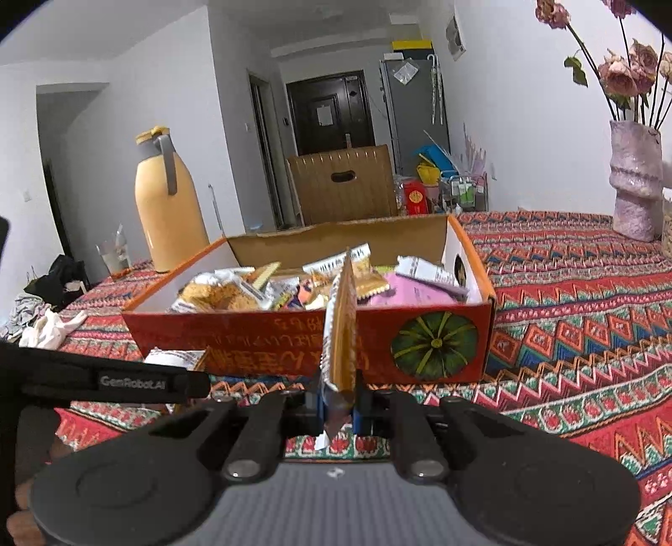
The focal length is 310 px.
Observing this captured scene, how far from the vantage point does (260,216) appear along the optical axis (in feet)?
10.403

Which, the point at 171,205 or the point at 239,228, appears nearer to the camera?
the point at 171,205

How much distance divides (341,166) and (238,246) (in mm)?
820

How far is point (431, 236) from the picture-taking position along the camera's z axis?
0.380m

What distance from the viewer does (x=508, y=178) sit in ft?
4.523

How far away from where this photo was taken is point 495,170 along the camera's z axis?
1.556 m

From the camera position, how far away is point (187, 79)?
2.089m

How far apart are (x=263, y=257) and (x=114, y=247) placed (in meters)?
0.455

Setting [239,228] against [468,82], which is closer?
[468,82]

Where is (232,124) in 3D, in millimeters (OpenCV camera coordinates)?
(-992, -1681, 2479)

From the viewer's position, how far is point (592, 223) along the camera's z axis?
0.492m

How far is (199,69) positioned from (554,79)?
2.779m

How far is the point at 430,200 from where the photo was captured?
1892mm

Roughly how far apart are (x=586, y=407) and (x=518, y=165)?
1.466m

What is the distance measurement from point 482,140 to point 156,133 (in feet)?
6.177

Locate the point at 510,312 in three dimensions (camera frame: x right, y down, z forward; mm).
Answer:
(172, 10, 277)

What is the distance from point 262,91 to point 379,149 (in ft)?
10.730

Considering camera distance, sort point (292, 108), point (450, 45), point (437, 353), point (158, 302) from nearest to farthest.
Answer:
point (437, 353) → point (158, 302) → point (450, 45) → point (292, 108)

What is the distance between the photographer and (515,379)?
201 mm

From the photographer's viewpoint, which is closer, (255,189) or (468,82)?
(468,82)

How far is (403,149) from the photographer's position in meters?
2.671

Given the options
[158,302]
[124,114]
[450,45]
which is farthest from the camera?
[124,114]

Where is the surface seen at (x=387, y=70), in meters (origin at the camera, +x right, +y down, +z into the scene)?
(0.468, -2.185, 2.318)
